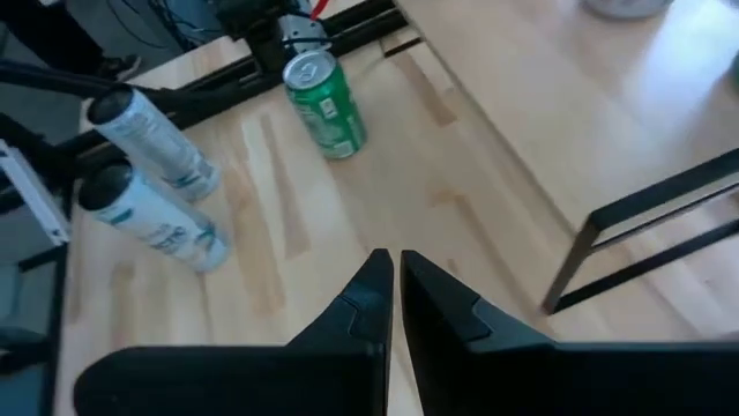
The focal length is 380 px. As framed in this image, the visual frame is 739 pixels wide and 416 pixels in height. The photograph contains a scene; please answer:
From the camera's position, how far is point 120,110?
14.63 inches

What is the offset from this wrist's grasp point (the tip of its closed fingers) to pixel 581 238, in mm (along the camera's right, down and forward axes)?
(107, 0, 96)

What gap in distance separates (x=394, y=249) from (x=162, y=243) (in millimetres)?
232

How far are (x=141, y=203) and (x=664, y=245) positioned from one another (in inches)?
18.41

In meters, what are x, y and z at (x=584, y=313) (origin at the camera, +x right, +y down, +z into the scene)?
(0.190, 0.096, 0.326)

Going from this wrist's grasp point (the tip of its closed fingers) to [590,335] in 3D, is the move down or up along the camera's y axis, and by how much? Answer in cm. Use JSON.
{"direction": "down", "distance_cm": 9.3}

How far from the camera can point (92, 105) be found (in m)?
0.38

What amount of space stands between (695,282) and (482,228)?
181mm

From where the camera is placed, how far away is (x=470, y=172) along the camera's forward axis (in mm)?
419

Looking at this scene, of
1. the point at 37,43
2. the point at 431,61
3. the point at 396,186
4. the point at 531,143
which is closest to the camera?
the point at 531,143

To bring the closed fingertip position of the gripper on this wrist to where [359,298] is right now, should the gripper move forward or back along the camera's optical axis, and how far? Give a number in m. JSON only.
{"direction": "back", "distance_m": 0.035}

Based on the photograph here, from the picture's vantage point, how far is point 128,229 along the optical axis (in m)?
0.33

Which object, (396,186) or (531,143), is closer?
(531,143)

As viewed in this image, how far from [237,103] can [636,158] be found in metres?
0.52

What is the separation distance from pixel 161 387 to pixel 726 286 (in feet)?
1.39

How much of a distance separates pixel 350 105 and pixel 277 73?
20.9 cm

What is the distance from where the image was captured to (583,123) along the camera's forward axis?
0.823 feet

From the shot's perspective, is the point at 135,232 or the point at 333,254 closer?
the point at 135,232

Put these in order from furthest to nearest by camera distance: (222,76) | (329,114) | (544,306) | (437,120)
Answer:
(222,76)
(437,120)
(329,114)
(544,306)

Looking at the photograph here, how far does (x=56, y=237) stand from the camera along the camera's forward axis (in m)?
0.51

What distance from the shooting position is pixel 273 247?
1.424 ft

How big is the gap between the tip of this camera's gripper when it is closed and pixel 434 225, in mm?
297

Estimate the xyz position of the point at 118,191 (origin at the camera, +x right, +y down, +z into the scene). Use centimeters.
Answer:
(-20.9, -1.1, 31.2)

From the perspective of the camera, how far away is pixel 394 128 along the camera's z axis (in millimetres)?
476

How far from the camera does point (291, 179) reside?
1.563ft

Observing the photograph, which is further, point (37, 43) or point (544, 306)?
point (37, 43)

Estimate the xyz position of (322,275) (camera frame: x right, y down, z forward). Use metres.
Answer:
(-0.048, 0.076, 0.402)
